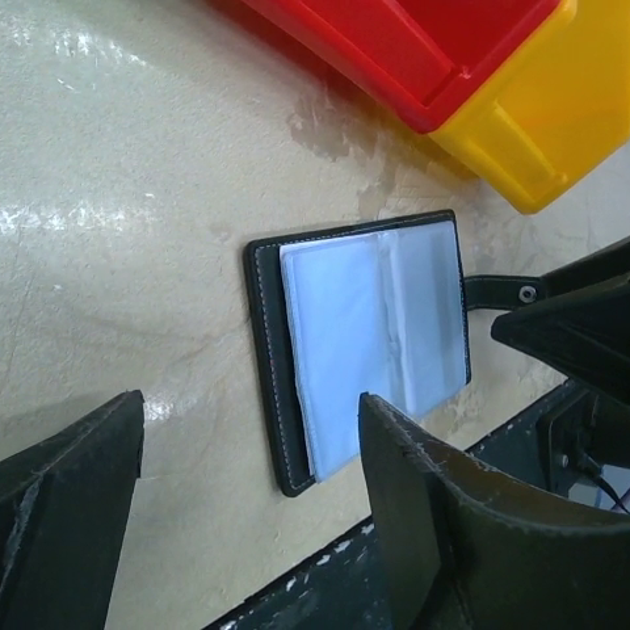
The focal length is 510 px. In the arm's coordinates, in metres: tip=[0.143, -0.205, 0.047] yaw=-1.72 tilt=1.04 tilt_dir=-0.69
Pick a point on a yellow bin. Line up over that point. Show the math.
Yellow bin: at (553, 112)
Spot straight below the gripper: (180, 389)
Offset right in the image ≈ 0.225 m
Offset up in the image ≈ 0.145 m
Image right, in the arm's axes = (cos(yaw), sin(yaw)) = (cos(-1.72), sin(-1.72)) = (-0.149, -0.989)
Image up, in the arm's axes = (-sin(yaw), cos(yaw)) = (0.989, -0.149)
Move = offset right * image right + offset up * image up = 0.225 * (-0.149, -0.989) + 0.145 * (0.989, -0.149) = (0.110, -0.244) m
New position = tip + move = (0.143, -0.205) + (0.110, -0.244) = (0.253, -0.449) m
Distance to move = sqrt(0.110^2 + (-0.244)^2) = 0.268 m
Lined up already (within 0.02 m)? 0.268 >= 0.02, so no
